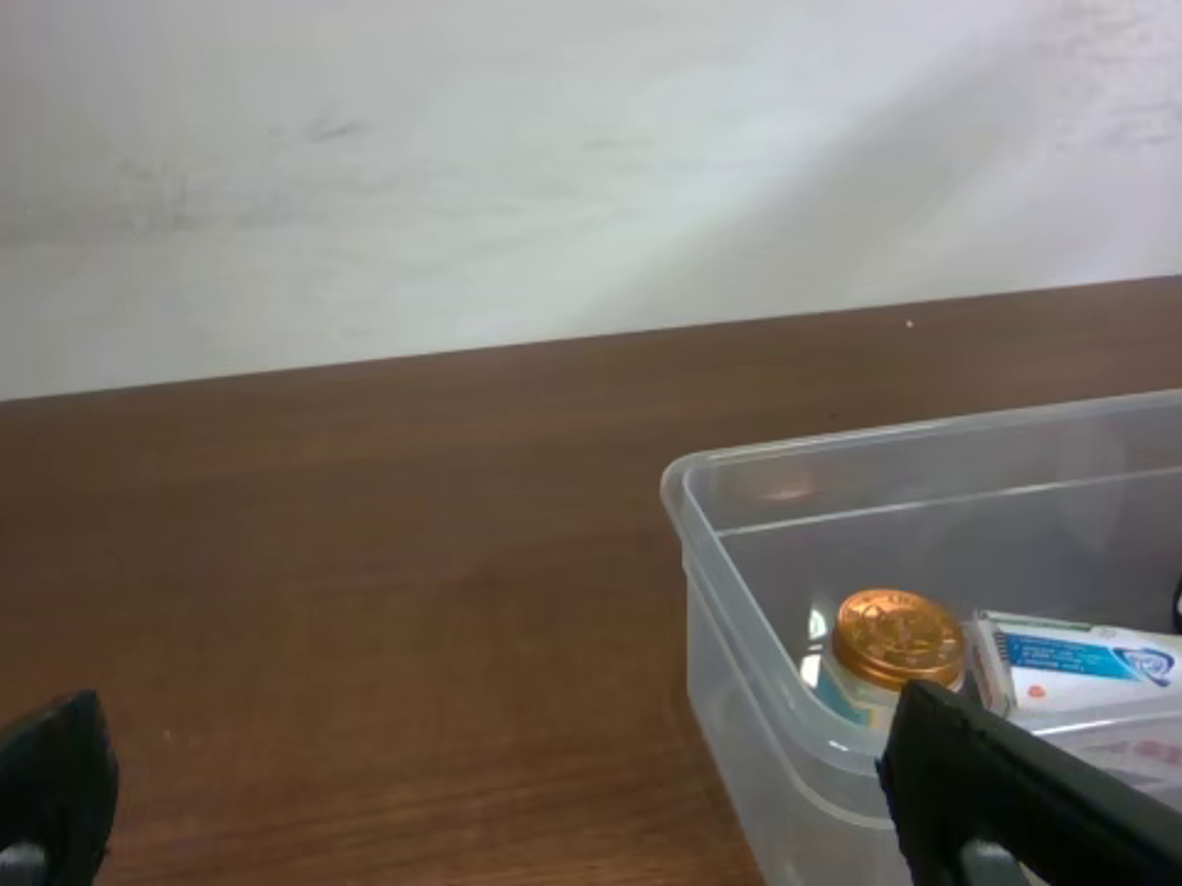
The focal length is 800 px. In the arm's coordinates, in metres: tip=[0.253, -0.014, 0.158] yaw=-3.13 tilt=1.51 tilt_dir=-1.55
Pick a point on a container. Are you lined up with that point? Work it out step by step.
Container: at (1015, 513)
Spot straight below the gripper: below the picture
Gap right in the picture ≈ 0.191 m
Gap up in the picture ≈ 0.191 m
Picture right, in the arm's axes = (cos(yaw), sin(yaw)) = (cos(-3.13), sin(-3.13)) = (-1.000, -0.012)
Picture up, in the arm's axes = (-sin(yaw), cos(yaw)) = (0.012, -1.000)
Move = gap right × picture right + gap up × picture up = 0.191 × (-1.000, -0.012) + 0.191 × (0.012, -1.000) = (-0.189, -0.193) m
New position = tip + move = (0.253, -0.014) + (-0.189, -0.193) = (0.064, -0.207) m
Length of the move = √((-0.189)² + (-0.193)²) = 0.270 m
Lined up (within 0.02 m)? 0.270 ≥ 0.02, so no
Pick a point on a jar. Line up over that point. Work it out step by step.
Jar: at (895, 643)
Spot straight below the gripper: below the picture
Gap right in the picture ≈ 0.119 m
Gap up in the picture ≈ 0.129 m
Picture right, in the arm's axes = (cos(yaw), sin(yaw)) = (cos(-3.13), sin(-3.13)) = (-1.000, -0.012)
Picture up, in the arm's axes = (-sin(yaw), cos(yaw)) = (0.012, -1.000)
Move = gap right × picture right + gap up × picture up = 0.119 × (-1.000, -0.012) + 0.129 × (0.012, -1.000) = (-0.117, -0.130) m
New position = tip + move = (0.253, -0.014) + (-0.117, -0.130) = (0.136, -0.144) m
Length of the move = √((-0.117)² + (-0.130)²) = 0.175 m
Already lined up (within 0.02 m)? 0.175 ≥ 0.02, so no
